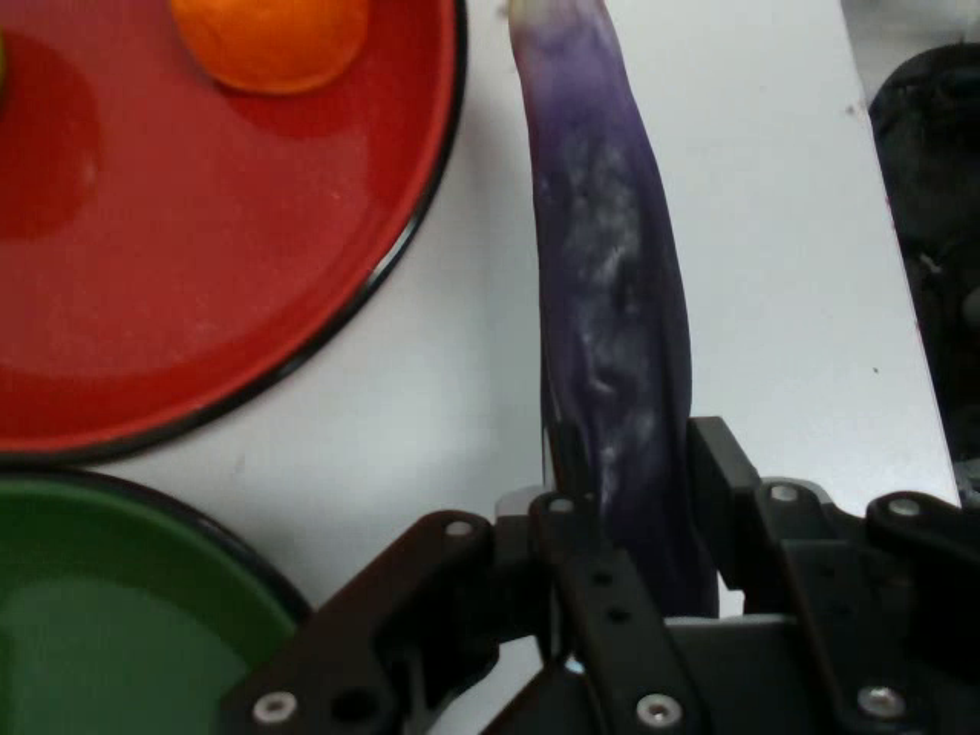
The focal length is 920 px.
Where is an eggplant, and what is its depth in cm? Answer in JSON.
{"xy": [611, 307], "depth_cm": 19.6}
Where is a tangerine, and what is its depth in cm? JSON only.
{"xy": [271, 37], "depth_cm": 27.9}
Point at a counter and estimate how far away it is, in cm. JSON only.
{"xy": [766, 184], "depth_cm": 29.2}
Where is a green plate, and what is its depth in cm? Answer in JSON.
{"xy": [124, 614], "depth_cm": 26.5}
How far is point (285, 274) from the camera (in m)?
0.295
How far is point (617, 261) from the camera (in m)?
0.197
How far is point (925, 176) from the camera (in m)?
0.736
